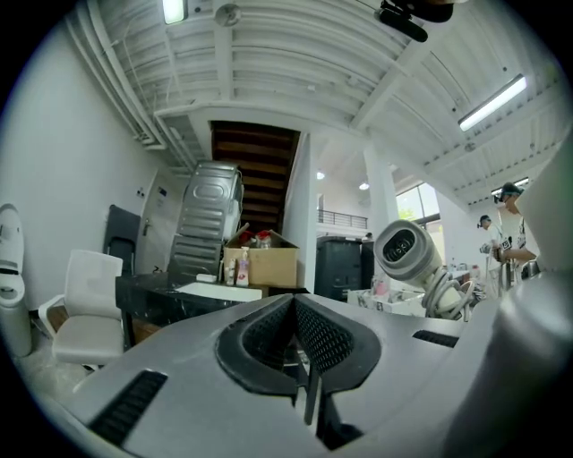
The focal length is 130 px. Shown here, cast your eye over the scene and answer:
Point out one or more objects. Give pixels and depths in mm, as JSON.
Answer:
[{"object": "cardboard box", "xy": [262, 264], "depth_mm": 940}]

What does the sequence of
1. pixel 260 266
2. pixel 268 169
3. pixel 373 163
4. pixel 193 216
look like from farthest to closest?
pixel 268 169 > pixel 373 163 > pixel 193 216 > pixel 260 266

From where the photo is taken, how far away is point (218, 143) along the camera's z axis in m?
1.740

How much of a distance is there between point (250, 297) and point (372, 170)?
1.947 metres

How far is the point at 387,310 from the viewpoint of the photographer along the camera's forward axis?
63.2 centimetres

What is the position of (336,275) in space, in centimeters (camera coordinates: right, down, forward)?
(48.7, 50.3, 136.8)

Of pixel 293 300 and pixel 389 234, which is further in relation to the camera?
pixel 389 234

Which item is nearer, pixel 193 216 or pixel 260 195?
pixel 193 216

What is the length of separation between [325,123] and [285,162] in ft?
2.808

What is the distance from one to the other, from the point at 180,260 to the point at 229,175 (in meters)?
0.964

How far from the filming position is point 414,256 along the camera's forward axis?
4.17 inches

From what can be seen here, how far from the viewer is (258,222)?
281.9 cm

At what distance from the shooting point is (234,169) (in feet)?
4.307

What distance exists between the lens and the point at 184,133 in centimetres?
154.8

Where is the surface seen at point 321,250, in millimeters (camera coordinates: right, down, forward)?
(350, 256, 1485)

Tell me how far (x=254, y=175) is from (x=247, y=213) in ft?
2.717

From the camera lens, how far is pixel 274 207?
266.1 cm

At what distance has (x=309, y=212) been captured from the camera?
1352 millimetres
